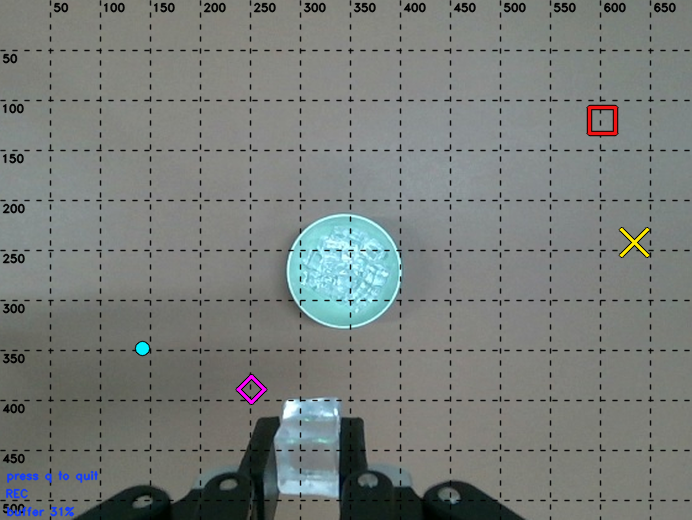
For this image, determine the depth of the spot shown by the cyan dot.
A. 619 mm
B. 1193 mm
A.
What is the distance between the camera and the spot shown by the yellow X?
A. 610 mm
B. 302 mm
A.
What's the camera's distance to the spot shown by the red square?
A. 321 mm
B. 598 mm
B.
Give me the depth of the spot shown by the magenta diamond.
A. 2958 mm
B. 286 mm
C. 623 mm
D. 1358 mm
C.
